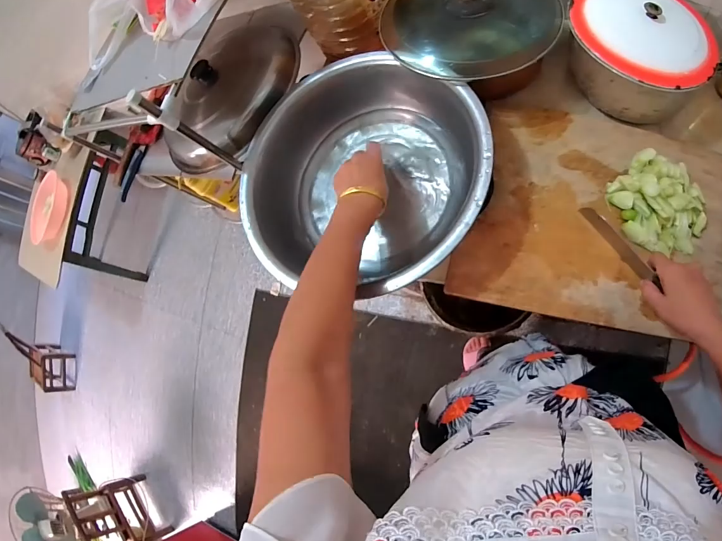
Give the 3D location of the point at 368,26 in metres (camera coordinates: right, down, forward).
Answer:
(-0.007, -0.376, 0.520)

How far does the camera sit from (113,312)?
1655mm

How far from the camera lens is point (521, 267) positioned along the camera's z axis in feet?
1.517

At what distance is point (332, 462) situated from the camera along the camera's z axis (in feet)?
0.859

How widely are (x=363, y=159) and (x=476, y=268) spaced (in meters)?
0.204

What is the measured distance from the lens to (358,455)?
52.13 inches

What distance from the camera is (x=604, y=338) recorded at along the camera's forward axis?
101.1 cm

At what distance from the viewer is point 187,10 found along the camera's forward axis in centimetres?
38.3

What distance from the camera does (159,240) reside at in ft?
5.609

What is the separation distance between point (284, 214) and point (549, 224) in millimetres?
377

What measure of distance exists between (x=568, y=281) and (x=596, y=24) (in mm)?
347

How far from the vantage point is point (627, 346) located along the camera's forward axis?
99.3 centimetres

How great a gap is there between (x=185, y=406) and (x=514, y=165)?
5.244 feet

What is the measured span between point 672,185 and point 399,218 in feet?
1.303

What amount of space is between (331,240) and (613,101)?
421 millimetres

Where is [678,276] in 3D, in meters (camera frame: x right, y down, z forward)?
(0.319, 0.008, 0.298)

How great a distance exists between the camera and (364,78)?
0.513m

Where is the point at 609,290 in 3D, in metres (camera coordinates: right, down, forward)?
(0.313, 0.027, 0.421)
